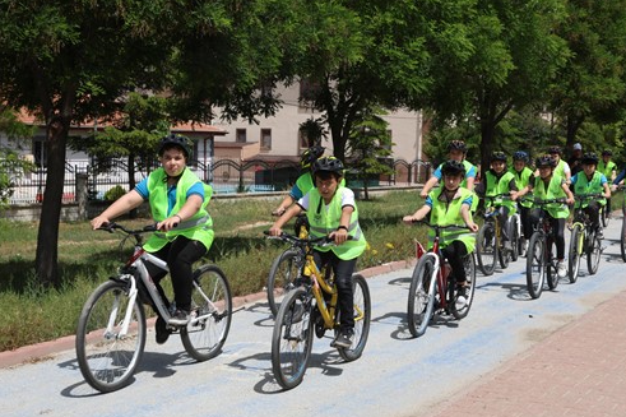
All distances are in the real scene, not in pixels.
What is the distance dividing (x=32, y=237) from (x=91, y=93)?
32.6 feet

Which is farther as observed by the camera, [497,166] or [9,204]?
[9,204]

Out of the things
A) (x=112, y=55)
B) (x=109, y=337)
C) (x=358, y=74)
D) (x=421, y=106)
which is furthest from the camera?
(x=421, y=106)

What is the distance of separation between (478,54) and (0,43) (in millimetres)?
11470

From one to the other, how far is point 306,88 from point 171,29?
12043 millimetres

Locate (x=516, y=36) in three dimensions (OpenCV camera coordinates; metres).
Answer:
(5.08, -4.29, 20.99)

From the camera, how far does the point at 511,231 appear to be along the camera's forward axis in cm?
1372

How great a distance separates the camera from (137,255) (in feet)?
21.2

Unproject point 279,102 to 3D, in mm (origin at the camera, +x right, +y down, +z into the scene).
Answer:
(-704, -2247, 17803)

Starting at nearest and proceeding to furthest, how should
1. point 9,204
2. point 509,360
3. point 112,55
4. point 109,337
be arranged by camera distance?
point 109,337 < point 509,360 < point 112,55 < point 9,204

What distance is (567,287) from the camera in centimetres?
1208

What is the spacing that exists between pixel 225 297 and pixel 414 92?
981 cm

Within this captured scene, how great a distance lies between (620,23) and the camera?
30.0 metres

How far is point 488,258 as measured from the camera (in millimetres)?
13544

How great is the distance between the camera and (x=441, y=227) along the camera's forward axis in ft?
28.6

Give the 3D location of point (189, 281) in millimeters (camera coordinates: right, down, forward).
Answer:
(-1003, 589, 6809)

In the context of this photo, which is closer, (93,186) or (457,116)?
(457,116)

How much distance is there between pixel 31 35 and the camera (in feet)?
28.6

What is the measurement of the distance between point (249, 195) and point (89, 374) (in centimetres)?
2643

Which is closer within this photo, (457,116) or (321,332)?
(321,332)

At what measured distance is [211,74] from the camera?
11.3 m

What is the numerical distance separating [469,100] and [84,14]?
14.0 m

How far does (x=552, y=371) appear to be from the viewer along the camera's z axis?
7.40 m
